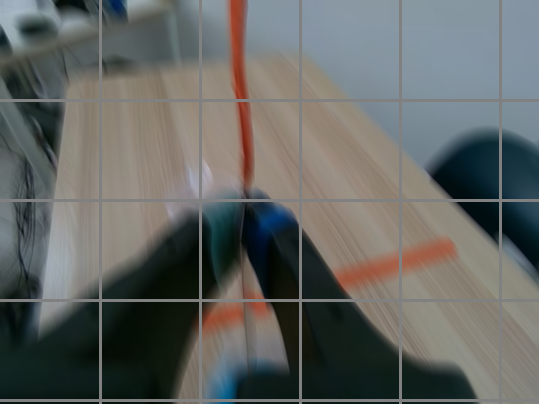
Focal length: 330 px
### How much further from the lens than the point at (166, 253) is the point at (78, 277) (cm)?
32.2 cm

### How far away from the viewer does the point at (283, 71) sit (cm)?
82.8 cm

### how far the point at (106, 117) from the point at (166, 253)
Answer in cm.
66.7 cm

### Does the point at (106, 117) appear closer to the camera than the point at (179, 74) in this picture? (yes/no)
yes

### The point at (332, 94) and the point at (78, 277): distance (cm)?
61.9 cm

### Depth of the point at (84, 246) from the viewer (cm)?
43.7 cm

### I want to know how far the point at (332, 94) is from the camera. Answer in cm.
76.0 cm

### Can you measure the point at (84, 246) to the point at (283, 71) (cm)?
61.5 cm

